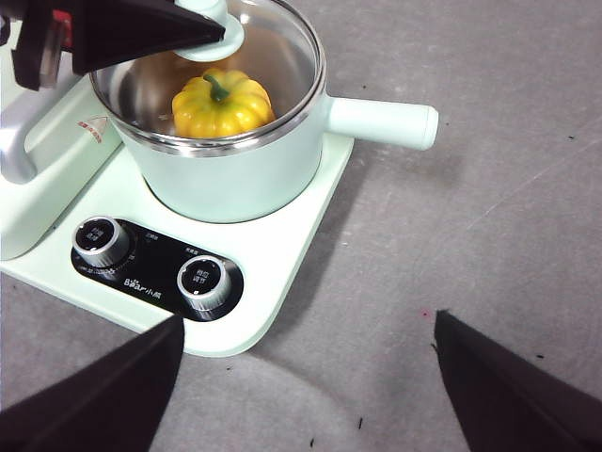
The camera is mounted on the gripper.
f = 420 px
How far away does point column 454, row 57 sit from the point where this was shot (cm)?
That's 51.1 centimetres.
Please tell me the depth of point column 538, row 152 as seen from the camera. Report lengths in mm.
Maybe 432 millimetres.
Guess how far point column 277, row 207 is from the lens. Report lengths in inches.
13.1 inches or so.
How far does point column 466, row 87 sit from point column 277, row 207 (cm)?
Close to 29.1 centimetres.
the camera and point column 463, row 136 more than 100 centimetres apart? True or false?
False
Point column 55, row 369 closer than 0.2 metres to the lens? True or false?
False
